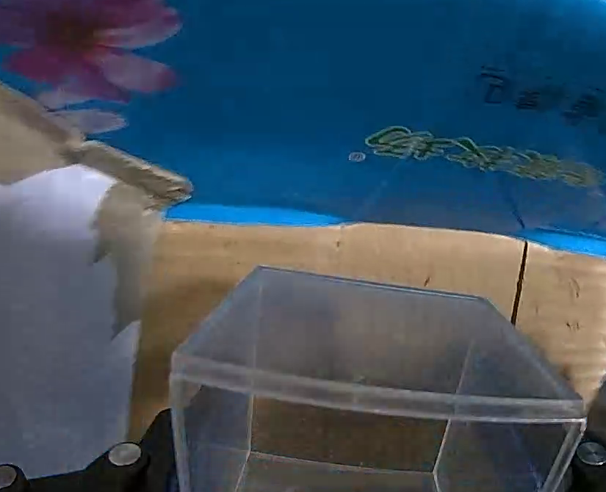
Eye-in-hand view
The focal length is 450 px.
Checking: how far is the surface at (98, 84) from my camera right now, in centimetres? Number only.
9.1

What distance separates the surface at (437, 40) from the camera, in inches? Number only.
3.0

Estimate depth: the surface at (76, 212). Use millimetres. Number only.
128

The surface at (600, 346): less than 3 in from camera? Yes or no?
No

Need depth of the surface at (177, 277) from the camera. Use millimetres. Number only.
161

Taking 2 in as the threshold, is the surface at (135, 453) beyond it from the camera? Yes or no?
Yes

